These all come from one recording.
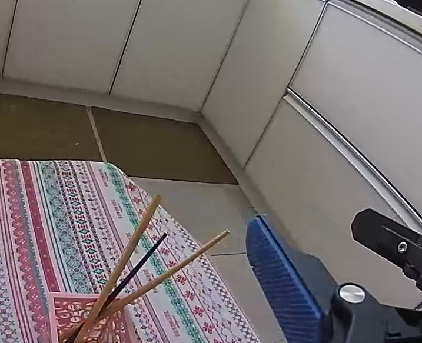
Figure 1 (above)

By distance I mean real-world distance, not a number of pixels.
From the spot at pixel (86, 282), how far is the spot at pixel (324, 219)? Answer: 0.714 meters
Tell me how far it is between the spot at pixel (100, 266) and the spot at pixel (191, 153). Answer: 0.926 meters
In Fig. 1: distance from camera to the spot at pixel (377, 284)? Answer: 0.803 meters
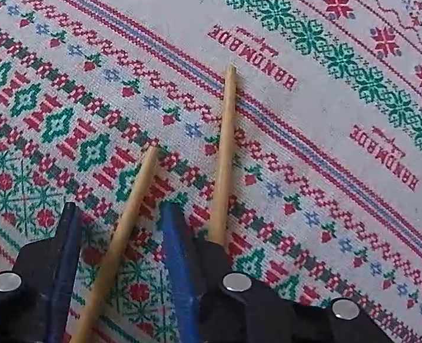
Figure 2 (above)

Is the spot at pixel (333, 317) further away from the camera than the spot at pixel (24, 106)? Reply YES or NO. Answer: NO
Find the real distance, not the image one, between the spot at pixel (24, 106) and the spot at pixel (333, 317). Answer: 0.129 meters
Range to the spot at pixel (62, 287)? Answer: 0.080 meters
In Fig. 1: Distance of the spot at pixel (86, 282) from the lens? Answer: 0.444 meters
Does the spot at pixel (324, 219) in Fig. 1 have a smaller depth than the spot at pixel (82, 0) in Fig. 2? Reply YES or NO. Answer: NO
